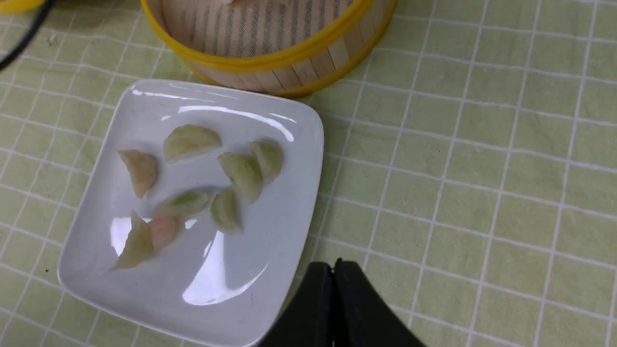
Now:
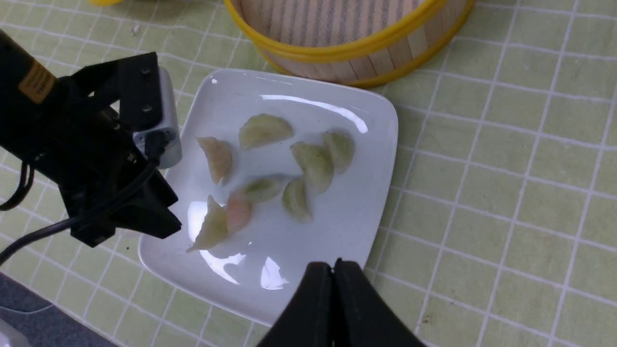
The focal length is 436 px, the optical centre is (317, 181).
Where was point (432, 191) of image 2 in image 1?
[358, 196]
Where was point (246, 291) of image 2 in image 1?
[174, 308]
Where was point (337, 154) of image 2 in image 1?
[265, 164]
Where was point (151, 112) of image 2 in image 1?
moved
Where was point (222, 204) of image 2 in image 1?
[147, 219]
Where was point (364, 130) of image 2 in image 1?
[291, 139]
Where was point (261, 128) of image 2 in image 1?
[187, 139]
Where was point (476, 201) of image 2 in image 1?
[399, 204]
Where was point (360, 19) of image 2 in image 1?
[283, 30]
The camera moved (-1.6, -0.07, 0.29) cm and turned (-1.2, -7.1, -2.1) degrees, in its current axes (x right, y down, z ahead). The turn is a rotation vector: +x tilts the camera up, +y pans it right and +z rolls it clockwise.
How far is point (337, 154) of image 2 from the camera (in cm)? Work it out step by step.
Match in image 1: (265, 164)
Lens distortion: small
Corrected for the turn = (265, 164) rotated by (1.2, 7.1, 2.1) degrees = (320, 154)
Shift in x = 320 - 337 = -17 px
Pixels from centre = 320 - 317 = 3 px
Depth = (focal length × move right - pixels from centre × move ahead) / shift = (436 × (-1.6) - 3 × 0.29) / (-17) = (-697.6 - 0.87) / (-17) = -698.47 / (-17) = 41.1 cm
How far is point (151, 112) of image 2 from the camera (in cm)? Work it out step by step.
Match in image 1: it moved, so can't triangulate
Estimated depth ≈ 29.7 cm
